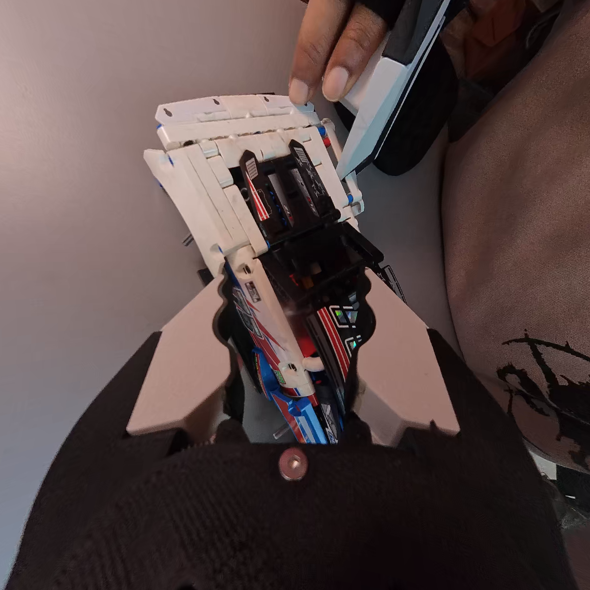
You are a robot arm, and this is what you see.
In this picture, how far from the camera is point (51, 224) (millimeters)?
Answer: 133 mm
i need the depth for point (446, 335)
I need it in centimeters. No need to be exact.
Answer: 30 cm
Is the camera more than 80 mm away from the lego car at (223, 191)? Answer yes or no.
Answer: Yes
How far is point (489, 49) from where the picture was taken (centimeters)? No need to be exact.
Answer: 146 cm
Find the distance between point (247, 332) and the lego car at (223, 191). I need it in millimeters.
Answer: 83 mm
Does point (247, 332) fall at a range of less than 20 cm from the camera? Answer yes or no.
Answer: Yes
